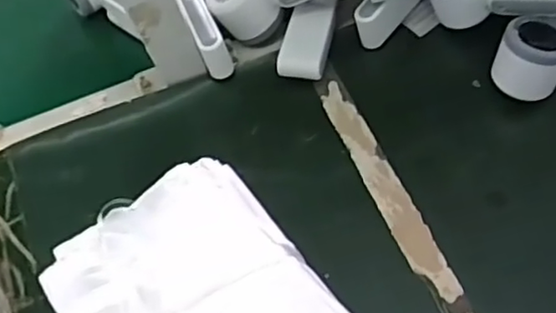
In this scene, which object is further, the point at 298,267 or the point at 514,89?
the point at 514,89

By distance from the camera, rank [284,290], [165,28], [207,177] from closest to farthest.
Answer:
[284,290] → [207,177] → [165,28]

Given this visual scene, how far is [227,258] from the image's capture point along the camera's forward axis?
17.86 inches

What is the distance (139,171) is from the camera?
0.558 metres

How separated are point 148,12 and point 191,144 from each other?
0.114 meters

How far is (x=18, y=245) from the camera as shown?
538mm

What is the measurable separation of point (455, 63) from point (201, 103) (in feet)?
0.780

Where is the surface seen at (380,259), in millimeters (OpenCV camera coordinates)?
(80, 81, 483)

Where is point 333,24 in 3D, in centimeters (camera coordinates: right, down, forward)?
(5.3, -12.5, 59.6)

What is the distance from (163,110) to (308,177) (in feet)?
0.482

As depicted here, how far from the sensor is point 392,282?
47.2cm

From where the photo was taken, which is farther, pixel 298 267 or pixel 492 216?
pixel 492 216

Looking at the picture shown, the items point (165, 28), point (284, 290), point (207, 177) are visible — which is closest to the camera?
point (284, 290)

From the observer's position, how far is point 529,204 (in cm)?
49.6

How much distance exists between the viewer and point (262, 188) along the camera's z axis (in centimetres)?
53.2

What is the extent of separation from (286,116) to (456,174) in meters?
0.160

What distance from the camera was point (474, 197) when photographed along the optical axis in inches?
20.04

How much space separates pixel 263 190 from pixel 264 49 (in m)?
0.145

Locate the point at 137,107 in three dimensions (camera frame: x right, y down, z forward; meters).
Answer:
(-0.124, -0.043, 0.589)

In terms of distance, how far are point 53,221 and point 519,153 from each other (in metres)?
0.394

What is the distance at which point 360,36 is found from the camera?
58.5 centimetres

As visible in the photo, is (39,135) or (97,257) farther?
(39,135)

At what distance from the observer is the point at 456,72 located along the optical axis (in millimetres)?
571
